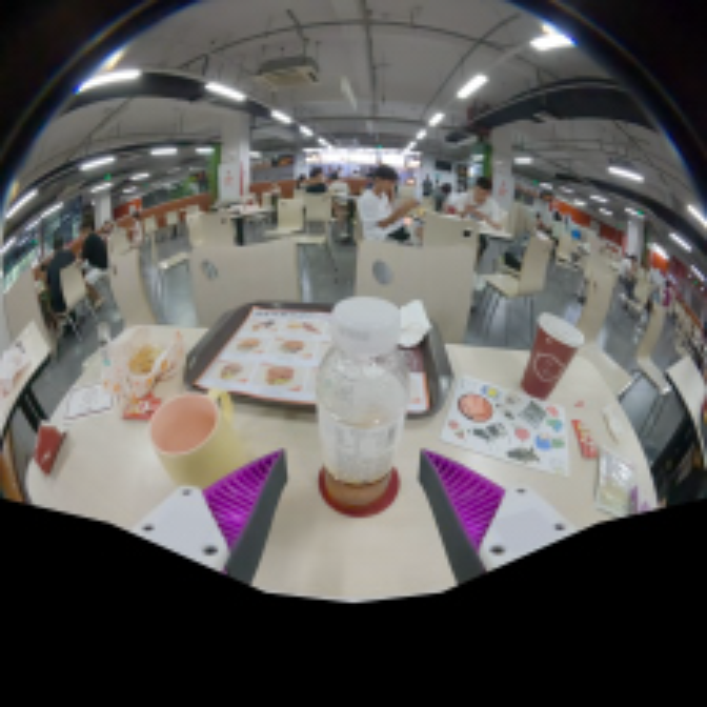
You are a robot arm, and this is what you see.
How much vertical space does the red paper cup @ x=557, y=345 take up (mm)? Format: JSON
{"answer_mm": 123}
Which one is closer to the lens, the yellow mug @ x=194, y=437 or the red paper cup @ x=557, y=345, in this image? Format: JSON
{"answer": "yellow mug"}
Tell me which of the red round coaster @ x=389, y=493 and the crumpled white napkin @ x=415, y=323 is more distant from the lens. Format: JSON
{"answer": "crumpled white napkin"}
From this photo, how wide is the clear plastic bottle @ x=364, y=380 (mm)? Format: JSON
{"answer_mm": 53}
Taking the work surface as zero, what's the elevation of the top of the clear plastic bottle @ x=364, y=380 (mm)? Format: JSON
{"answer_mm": 208}
